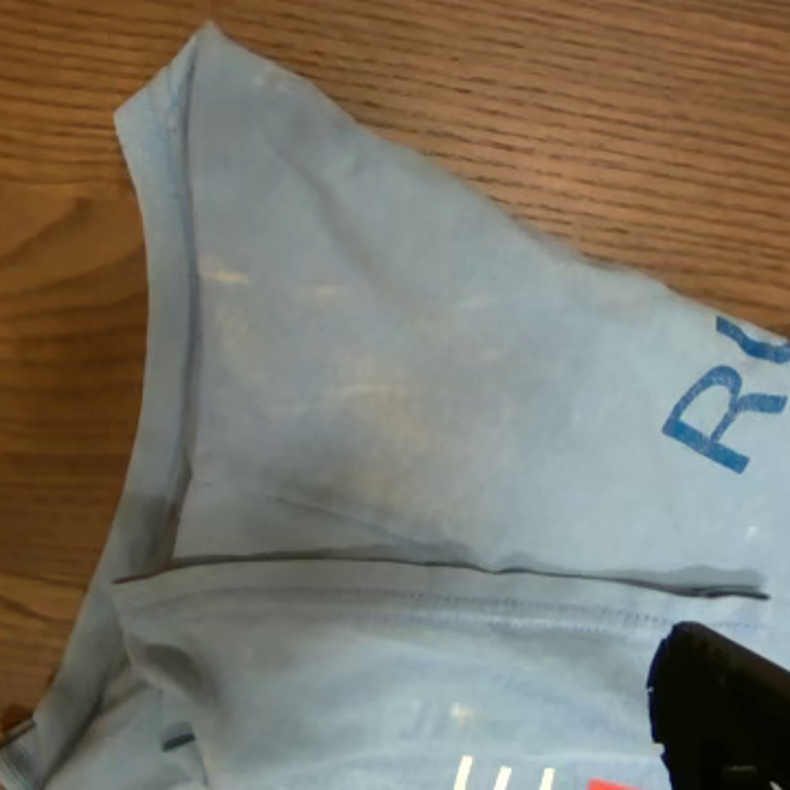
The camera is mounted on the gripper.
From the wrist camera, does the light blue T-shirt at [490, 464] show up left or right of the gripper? right
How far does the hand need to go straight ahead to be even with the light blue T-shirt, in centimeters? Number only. 11.4
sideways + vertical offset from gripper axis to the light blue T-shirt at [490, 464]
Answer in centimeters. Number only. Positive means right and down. [5.1, 4.0]
